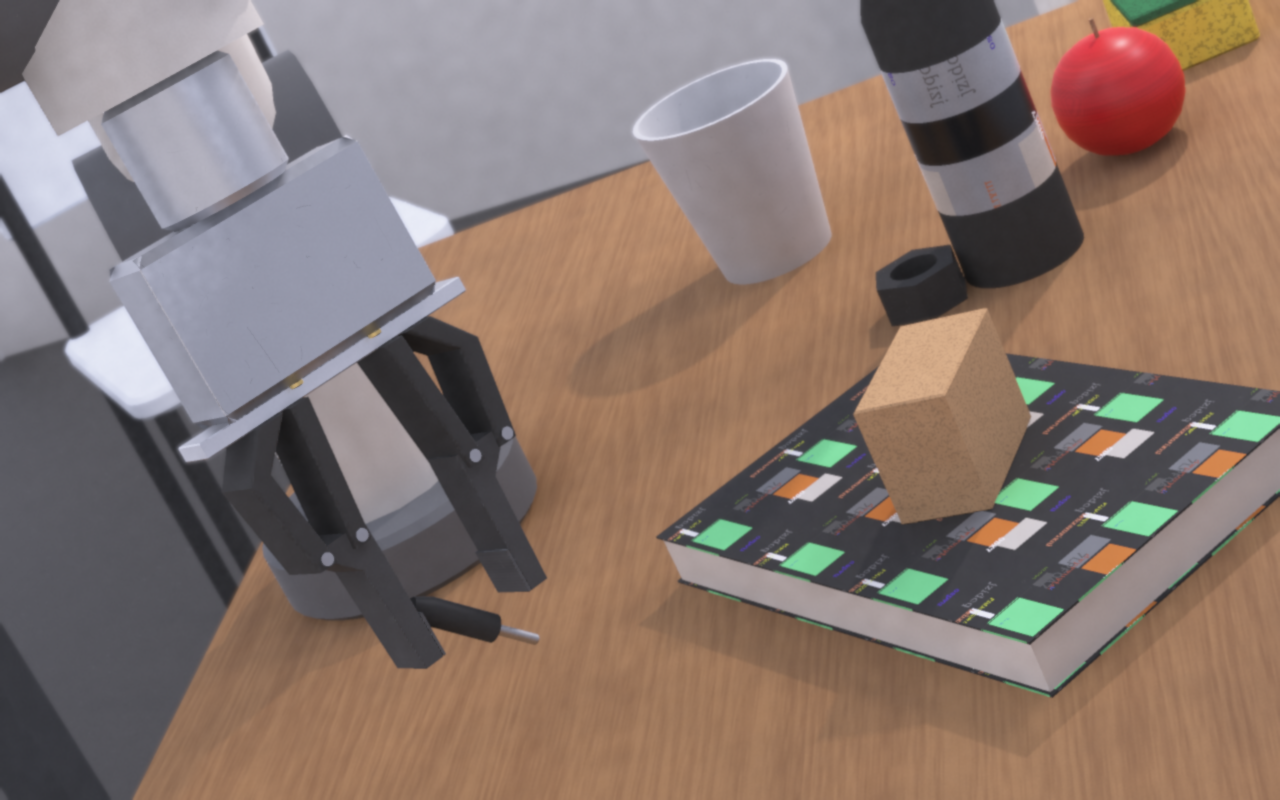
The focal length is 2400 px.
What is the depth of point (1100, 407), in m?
0.93
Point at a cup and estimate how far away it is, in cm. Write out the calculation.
Location: (740, 169)
Edge pixels: (674, 198), (809, 153)
Size in the image = √((809 − 674)² + (198 − 153)²) = 142 px
True size ≈ 7.4 cm
Depth = focal length × true size ÷ size in the image = 2400 × 7.4 ÷ 142 = 125.1 cm
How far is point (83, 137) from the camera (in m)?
3.05
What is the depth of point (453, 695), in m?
1.00
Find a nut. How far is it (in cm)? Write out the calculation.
Location: (921, 285)
Edge pixels: (881, 301), (960, 269)
Size in the image = √((960 − 881)² + (301 − 269)²) = 85 px
True size ≈ 4.0 cm
Depth = focal length × true size ÷ size in the image = 2400 × 4.0 ÷ 85 = 112.9 cm
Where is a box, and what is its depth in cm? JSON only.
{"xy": [943, 417], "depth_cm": 88.5}
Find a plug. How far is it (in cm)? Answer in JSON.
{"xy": [468, 621], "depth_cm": 82.9}
